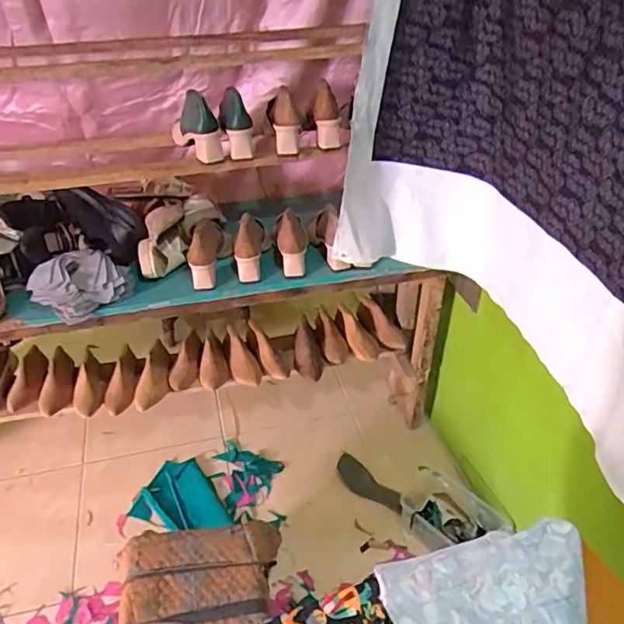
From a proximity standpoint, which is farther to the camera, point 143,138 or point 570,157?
point 143,138

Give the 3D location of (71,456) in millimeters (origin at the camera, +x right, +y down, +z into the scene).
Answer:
(-705, 425, 1669)

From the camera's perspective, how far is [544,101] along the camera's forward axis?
100.3 cm

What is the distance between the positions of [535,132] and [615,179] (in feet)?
0.795

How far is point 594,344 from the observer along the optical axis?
926 millimetres

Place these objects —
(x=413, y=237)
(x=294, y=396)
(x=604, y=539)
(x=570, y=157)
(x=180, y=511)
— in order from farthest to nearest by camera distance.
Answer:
(x=294, y=396), (x=180, y=511), (x=413, y=237), (x=604, y=539), (x=570, y=157)

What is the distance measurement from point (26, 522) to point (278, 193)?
113.9 cm

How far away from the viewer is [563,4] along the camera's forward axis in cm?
94.0

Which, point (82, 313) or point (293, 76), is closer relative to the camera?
point (82, 313)

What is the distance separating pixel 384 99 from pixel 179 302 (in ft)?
2.042

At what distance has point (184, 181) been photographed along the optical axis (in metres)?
1.371

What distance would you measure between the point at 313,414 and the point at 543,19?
124.1 centimetres

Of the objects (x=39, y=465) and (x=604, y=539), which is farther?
(x=39, y=465)

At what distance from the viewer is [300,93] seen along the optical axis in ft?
4.947

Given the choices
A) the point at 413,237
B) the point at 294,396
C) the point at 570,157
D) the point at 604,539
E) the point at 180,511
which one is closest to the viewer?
the point at 570,157

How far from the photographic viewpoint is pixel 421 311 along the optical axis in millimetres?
1508

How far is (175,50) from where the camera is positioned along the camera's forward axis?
1.305 m

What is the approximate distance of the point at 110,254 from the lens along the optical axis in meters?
1.315

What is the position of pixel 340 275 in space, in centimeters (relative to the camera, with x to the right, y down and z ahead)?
(6.5, -8.3, 130.9)

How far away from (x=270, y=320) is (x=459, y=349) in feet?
2.865

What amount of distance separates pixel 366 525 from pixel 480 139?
0.983 metres

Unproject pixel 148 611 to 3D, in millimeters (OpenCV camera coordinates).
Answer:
(-299, 550, 1042)

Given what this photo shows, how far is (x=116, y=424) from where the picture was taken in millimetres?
1754
